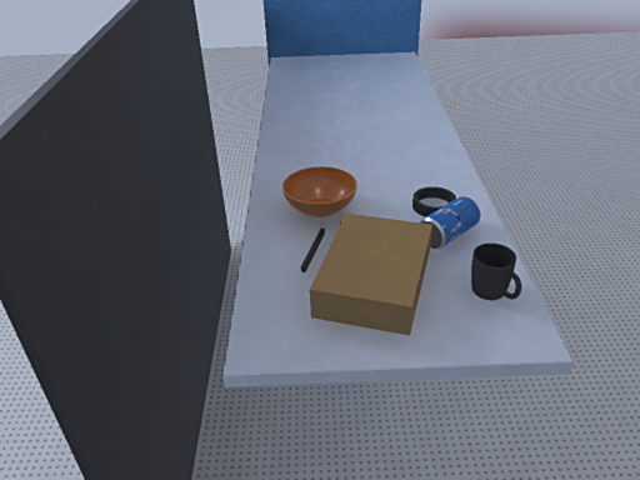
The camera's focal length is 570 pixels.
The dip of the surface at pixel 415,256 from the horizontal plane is 0°.
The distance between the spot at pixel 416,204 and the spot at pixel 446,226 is 5.8 in.
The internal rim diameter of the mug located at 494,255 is 2.7 in.
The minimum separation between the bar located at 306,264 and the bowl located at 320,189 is 1.1 in.
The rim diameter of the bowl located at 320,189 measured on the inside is 6.0 in.
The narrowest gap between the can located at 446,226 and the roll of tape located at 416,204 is 0.5 in.
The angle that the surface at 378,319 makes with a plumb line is 0°.
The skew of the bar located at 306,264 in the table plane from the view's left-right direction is 73°.
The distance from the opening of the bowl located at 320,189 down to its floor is 2.3 in.
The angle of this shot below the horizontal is 35°.
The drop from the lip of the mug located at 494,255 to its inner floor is 2.8 in.
